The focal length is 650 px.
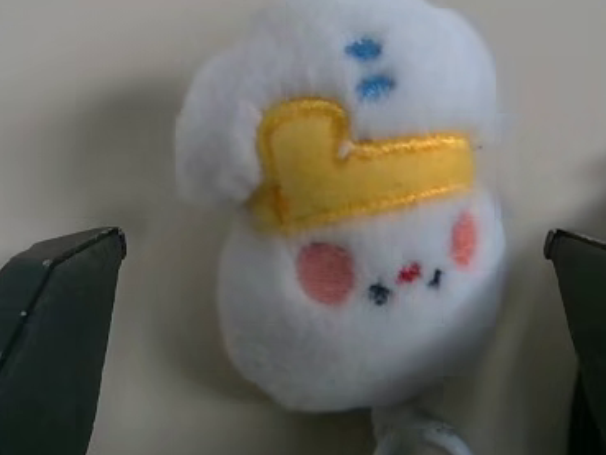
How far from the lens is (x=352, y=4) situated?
9.2 cm

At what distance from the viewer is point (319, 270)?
97mm

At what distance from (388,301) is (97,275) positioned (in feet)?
0.139

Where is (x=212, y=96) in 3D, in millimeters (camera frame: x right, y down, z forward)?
(-13, -19, 92)

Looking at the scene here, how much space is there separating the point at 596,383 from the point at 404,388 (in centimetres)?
2.7

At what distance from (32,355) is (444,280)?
0.059 meters

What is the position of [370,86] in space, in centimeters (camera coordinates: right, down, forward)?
(0.9, -1.9, 8.8)

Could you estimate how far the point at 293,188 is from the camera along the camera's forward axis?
0.093 metres

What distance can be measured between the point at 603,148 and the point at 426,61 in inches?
2.85

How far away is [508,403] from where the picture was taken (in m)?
0.116

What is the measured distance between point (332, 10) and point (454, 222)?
36 millimetres

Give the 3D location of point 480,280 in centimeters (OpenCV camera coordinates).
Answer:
(2.8, 0.8, 10.3)

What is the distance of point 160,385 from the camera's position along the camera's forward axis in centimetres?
11.3

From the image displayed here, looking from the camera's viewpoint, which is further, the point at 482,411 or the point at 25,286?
the point at 482,411

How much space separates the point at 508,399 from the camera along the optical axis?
0.117 metres

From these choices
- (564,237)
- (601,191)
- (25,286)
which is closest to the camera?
(25,286)

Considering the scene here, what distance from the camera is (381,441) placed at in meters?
0.112

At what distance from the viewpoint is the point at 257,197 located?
3.75 inches

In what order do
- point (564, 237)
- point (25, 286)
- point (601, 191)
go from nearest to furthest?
point (25, 286) → point (564, 237) → point (601, 191)

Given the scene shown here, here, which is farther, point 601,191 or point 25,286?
point 601,191

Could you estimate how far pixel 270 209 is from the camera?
9.5 centimetres
